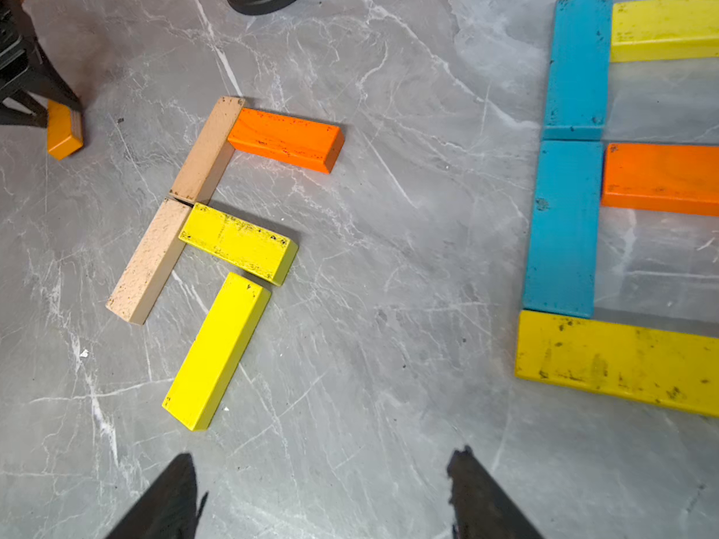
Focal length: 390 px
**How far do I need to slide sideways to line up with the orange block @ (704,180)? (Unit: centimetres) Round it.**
18 to the right

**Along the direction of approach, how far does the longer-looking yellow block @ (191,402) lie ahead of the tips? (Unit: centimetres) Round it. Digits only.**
11

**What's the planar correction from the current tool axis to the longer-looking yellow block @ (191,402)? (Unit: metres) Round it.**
0.08 to the left, 0.10 down

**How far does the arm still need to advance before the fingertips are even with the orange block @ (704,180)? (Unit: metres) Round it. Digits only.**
0.12

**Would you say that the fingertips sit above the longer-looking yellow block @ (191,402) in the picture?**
no

